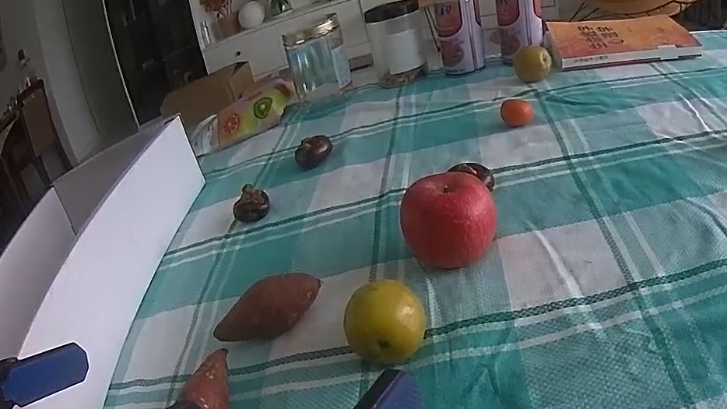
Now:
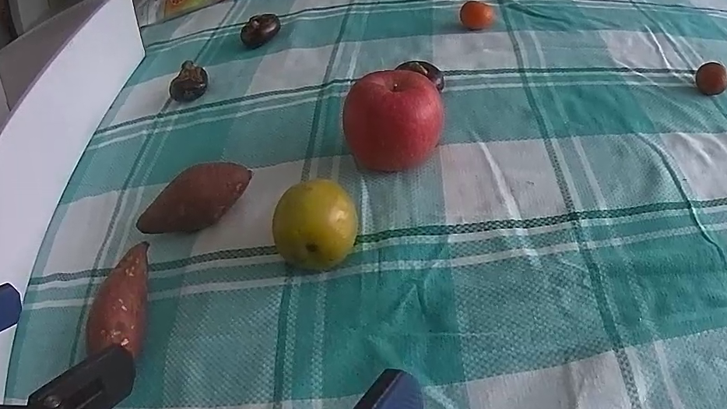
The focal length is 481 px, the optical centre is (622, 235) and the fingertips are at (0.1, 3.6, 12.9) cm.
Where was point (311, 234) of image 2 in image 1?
[381, 330]
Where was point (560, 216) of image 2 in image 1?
[620, 288]
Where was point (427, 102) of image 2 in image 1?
[478, 198]
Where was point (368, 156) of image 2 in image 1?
[429, 255]
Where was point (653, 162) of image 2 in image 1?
[705, 223]
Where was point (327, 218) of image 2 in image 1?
[394, 314]
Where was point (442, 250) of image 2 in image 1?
[510, 334]
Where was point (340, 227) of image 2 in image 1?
[408, 321]
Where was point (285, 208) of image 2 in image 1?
[353, 308]
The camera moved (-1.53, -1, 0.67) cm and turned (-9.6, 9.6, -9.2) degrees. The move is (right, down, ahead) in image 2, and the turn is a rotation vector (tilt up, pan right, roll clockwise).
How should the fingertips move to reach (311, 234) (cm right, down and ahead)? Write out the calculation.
Match in image 1: (381, 330)
Lens distortion: too large to triangulate
Depth by eye ≈ 21.0 cm
Right of the camera ≈ -16.1 cm
Down from the camera ≈ 0.0 cm
Offset = (right, down, depth) − fingertips = (-16.1, 0.0, 21.0) − (0.1, 3.6, 12.9) = (-16.2, -3.6, 8.1) cm
Between the fingers? no
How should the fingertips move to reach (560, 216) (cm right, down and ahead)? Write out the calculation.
Match in image 1: (620, 288)
Lens distortion: small
Without the rotation = (620, 288) rotated by (9.6, -9.6, 9.2) degrees = (537, 200)
Parallax in x = 537 − 560 = -23 px
Pixels from centre = 537 − 622 = -85 px
Depth = (focal length × move right − pixels from centre × move ahead) ÷ parallax = (481 × (-1.53) − (-85) × 0.67) ÷ (-23) = (-735.93 − (-56.95)) ÷ (-23) = -678.98 ÷ (-23) = 29.5 cm
Right of the camera = (x − centre x) × depth ÷ focal length = (560 − 622) × 29.5 ÷ 481 = -3.8 cm
Down from the camera = (y − centre y) × depth ÷ focal length = (216 − 235) × 29.5 ÷ 481 = -1.2 cm
Offset = (right, down, depth) − fingertips = (-3.8, -1.2, 29.5) − (0.1, 3.6, 12.9) = (-3.9, -4.8, 16.6) cm
Between the fingers? no
